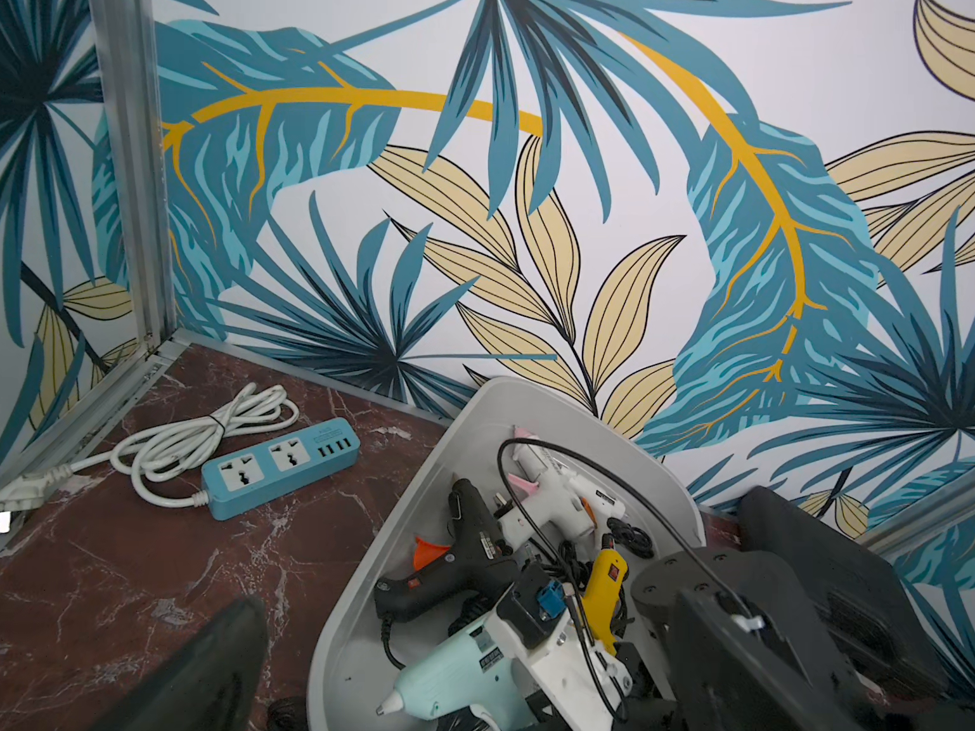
(1) Is the gripper going to be short of the blue power strip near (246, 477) even after moving 30 inches in the direction it points?
Solution: No
(2) Measure the sideways offset of the blue power strip from the jaws. Reply in plain English.
Solution: Looks like 8.7 inches left.
